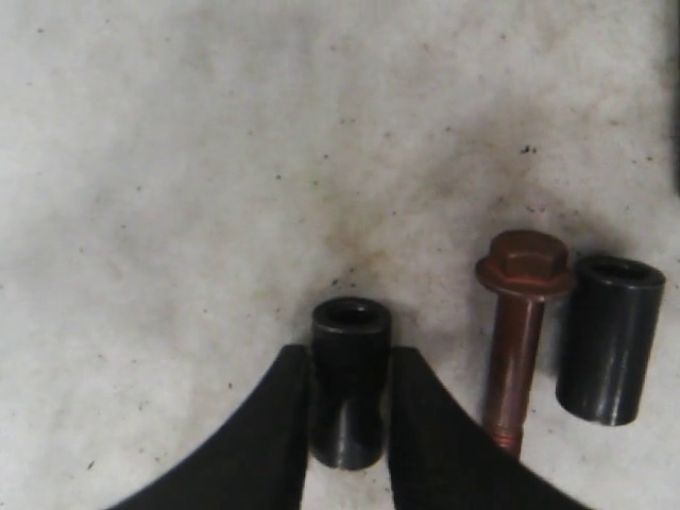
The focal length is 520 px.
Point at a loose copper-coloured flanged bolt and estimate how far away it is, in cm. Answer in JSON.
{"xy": [517, 339], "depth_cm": 11.8}
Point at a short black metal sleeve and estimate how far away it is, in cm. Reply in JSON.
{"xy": [349, 409], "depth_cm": 11.0}
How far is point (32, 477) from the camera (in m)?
0.13
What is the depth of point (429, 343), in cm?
12.9
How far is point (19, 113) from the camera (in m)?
0.11
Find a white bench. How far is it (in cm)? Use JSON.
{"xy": [159, 159], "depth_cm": 11.1}
